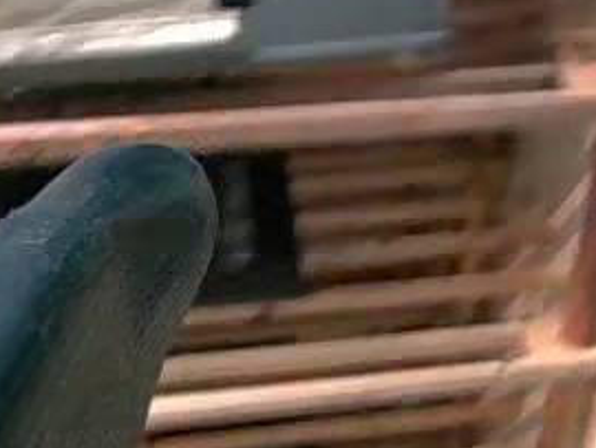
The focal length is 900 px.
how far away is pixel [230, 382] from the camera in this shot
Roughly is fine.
0.56 meters
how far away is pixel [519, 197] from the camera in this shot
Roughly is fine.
0.64 meters
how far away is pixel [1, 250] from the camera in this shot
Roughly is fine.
0.08 meters
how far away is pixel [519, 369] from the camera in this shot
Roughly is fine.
0.56 meters
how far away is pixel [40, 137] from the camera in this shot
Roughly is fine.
0.39 meters
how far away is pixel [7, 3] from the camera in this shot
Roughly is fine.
0.36 meters
